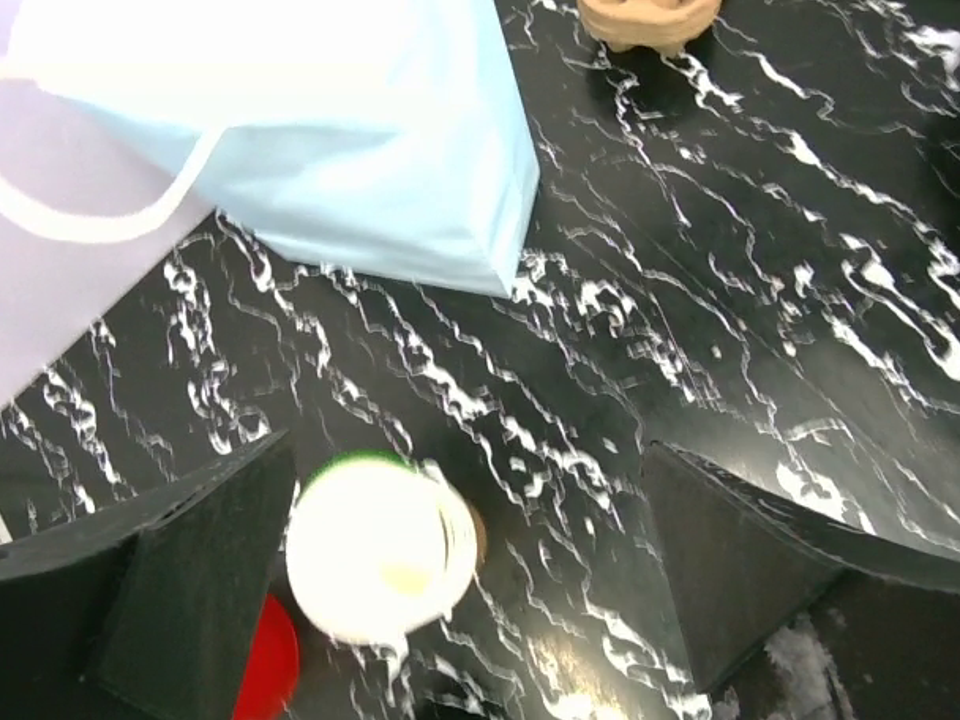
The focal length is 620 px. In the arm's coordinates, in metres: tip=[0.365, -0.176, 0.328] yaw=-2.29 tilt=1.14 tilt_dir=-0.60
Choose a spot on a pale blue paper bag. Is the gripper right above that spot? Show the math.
Pale blue paper bag: pixel (349, 120)
Where the gripper would land: (576, 508)
Gap right in the picture: about -0.071 m
Gap up in the picture: about 0.151 m
Picture right, in the arm's axes = (cos(yaw), sin(yaw)) = (cos(-2.29), sin(-2.29)) = (-0.659, -0.752)
Picture up, in the arm's axes = (-sin(yaw), cos(yaw)) = (0.752, -0.659)
Move = gap right * picture right + gap up * picture up = -0.071 * (-0.659, -0.752) + 0.151 * (0.752, -0.659) = (0.160, -0.046) m
Goal = tip + move = (0.365, -0.176) + (0.160, -0.046) = (0.525, -0.222) m
Distance to move = sqrt(0.160^2 + (-0.046)^2) = 0.166 m
Lined up (within 0.02 m)? 0.166 >= 0.02, so no
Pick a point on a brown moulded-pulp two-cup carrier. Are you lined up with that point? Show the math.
Brown moulded-pulp two-cup carrier: pixel (626, 18)
Where the gripper would land: (576, 508)
Gap right in the picture: about 0.053 m
Gap up in the picture: about 0.346 m
Picture right, in the arm's axes = (cos(yaw), sin(yaw)) = (cos(-2.29), sin(-2.29)) = (-0.659, -0.752)
Picture up, in the arm's axes = (-sin(yaw), cos(yaw)) = (0.752, -0.659)
Move = gap right * picture right + gap up * picture up = 0.053 * (-0.659, -0.752) + 0.346 * (0.752, -0.659) = (0.225, -0.268) m
Goal = tip + move = (0.365, -0.176) + (0.225, -0.268) = (0.590, -0.444) m
Distance to move = sqrt(0.225^2 + (-0.268)^2) = 0.350 m
Lined up (within 0.02 m)? 0.350 >= 0.02, so no
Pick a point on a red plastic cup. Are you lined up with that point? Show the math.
Red plastic cup: pixel (269, 682)
Where the gripper would land: (576, 508)
Gap right in the picture: about -0.216 m
Gap up in the picture: about -0.122 m
Picture right, in the arm's axes = (cos(yaw), sin(yaw)) = (cos(-2.29), sin(-2.29)) = (-0.659, -0.752)
Picture up, in the arm's axes = (-sin(yaw), cos(yaw)) = (0.752, -0.659)
Move = gap right * picture right + gap up * picture up = -0.216 * (-0.659, -0.752) + (-0.122) * (0.752, -0.659) = (0.051, 0.243) m
Goal = tip + move = (0.365, -0.176) + (0.051, 0.243) = (0.416, 0.067) m
Distance to move = sqrt(0.051^2 + 0.243^2) = 0.248 m
Lined up (within 0.02 m)? 0.248 >= 0.02, so no
